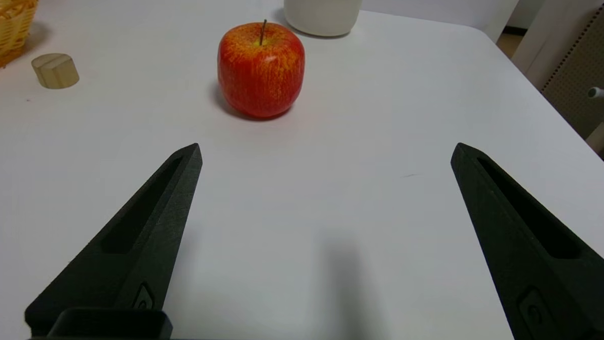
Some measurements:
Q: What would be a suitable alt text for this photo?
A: A red apple sits on a white table in front of two dark gripper fingers.
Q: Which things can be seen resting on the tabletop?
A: Apple, small wooden cylinder, yellow woven item, white container
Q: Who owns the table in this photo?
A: The photo can't tell us who owns the table.
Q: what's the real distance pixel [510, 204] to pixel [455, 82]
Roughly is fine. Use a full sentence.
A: The segment joining pixel [510, 204] and pixel [455, 82] has a length of 373 mm.
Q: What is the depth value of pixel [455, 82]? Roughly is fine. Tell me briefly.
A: Measured from the camera, pixel [455, 82] is 421 mm away.
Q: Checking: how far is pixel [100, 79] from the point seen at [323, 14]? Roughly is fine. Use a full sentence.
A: Taking depth into account, pixel [100, 79] and the point seen at [323, 14] are 283 mm apart.
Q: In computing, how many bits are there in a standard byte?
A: Eight bits
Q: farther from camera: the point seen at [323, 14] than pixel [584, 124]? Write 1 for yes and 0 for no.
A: 0
